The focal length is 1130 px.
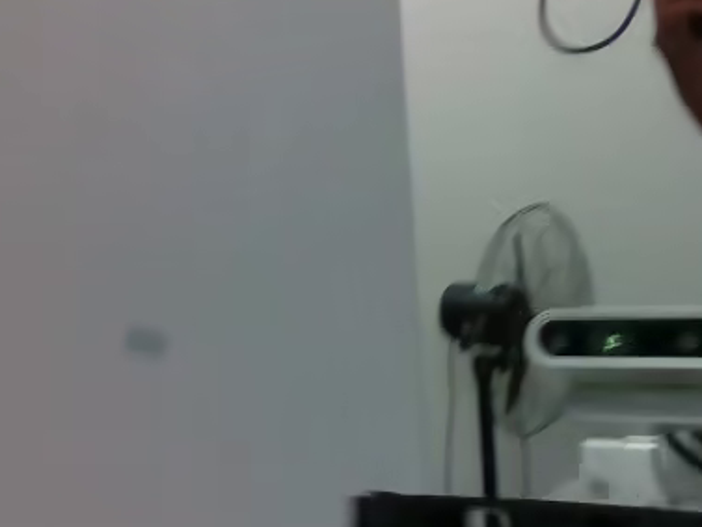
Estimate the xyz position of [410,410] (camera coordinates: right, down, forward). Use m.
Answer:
(0.046, 0.115, 0.880)

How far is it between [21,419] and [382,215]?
0.33 meters

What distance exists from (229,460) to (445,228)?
156.9 centimetres

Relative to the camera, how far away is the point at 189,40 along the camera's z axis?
34.42 inches

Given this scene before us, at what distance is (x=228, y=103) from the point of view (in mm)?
875

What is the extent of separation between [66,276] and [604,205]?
1.68m

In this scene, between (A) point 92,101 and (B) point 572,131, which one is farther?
(B) point 572,131

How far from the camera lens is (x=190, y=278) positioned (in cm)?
88.3

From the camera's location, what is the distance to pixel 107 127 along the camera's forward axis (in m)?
0.88

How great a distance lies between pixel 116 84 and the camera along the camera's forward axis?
880mm

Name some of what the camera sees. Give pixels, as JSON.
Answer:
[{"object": "fan", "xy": [522, 326]}]

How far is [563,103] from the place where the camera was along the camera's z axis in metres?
2.38

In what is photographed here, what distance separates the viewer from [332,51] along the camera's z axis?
87.0 cm

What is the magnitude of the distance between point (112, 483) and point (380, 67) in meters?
0.39

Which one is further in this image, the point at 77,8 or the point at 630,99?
the point at 630,99

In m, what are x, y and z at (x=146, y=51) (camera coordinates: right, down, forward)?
(-0.155, -0.160, 0.877)

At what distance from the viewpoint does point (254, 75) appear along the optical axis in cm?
87.3
